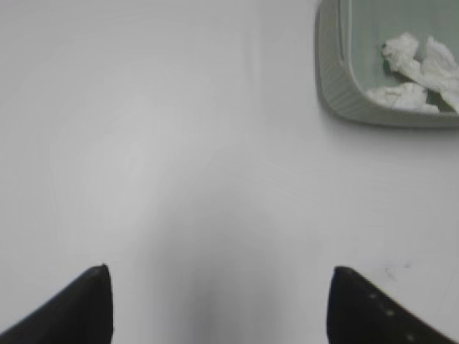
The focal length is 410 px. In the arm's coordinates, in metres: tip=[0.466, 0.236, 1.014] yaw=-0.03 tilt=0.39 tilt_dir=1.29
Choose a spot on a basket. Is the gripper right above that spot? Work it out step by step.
Basket: at (330, 75)
Spot straight below the gripper: (188, 230)
Gap right in the picture ≈ 0.120 m
Gap up in the picture ≈ 0.136 m
Picture right, in the arm's axes = (cos(yaw), sin(yaw)) = (cos(-0.03), sin(-0.03)) = (1.000, -0.030)
Picture up, in the arm's axes = (-sin(yaw), cos(yaw)) = (0.030, 1.000)
Move = gap right * picture right + gap up * picture up = 0.120 * (1.000, -0.030) + 0.136 * (0.030, 1.000) = (0.124, 0.132) m
Goal = tip + move = (0.466, 0.236) + (0.124, 0.132) = (0.590, 0.368) m
Length of the move = sqrt(0.124^2 + 0.132^2) = 0.181 m
Lined up (within 0.02 m)? 0.181 >= 0.02, so no
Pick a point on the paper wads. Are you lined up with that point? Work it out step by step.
Paper wads: at (429, 72)
Spot straight below the gripper: (188, 230)
Gap right in the picture ≈ 0.216 m
Gap up in the picture ≈ 0.145 m
Picture right, in the arm's axes = (cos(yaw), sin(yaw)) = (cos(-0.03), sin(-0.03)) = (1.000, -0.030)
Picture up, in the arm's axes = (-sin(yaw), cos(yaw)) = (0.030, 1.000)
Move = gap right * picture right + gap up * picture up = 0.216 * (1.000, -0.030) + 0.145 * (0.030, 1.000) = (0.220, 0.139) m
Goal = tip + move = (0.466, 0.236) + (0.220, 0.139) = (0.686, 0.375) m
Length of the move = sqrt(0.220^2 + 0.139^2) = 0.260 m
Lined up (within 0.02 m)? 0.260 >= 0.02, so no
